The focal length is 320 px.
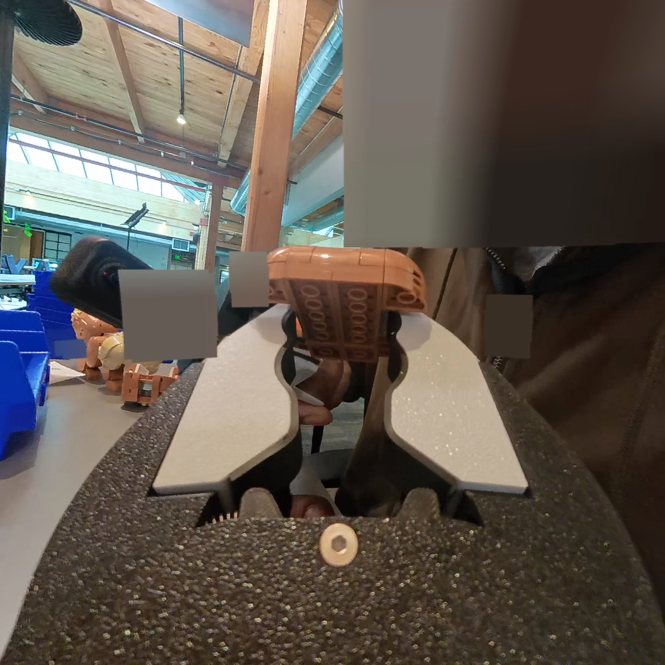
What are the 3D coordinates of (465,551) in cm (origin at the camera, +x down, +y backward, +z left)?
(3.4, -4.9, -2.1)

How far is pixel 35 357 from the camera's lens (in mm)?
413

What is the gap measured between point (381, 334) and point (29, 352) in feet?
1.615

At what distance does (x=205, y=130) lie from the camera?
15.991 feet

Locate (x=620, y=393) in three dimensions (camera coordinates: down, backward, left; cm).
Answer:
(3.3, -17.1, -16.1)

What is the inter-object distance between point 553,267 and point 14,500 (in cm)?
40.4

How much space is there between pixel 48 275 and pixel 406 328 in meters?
0.985

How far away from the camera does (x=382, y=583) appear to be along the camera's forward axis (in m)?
0.046

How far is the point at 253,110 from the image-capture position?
13.634 ft

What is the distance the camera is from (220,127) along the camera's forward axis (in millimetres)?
4739

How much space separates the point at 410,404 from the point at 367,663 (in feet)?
0.157

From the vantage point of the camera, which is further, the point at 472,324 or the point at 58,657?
the point at 472,324

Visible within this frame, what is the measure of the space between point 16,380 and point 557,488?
355 millimetres

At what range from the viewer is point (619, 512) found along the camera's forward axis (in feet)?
0.522

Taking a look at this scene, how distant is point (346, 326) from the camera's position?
0.426 feet

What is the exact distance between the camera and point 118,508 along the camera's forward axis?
0.060 meters

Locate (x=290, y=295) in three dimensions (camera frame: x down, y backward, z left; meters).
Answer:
(-0.013, -0.114, 0.014)

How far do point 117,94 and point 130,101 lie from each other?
1.272ft

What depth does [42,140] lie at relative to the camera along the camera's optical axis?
509.4 centimetres
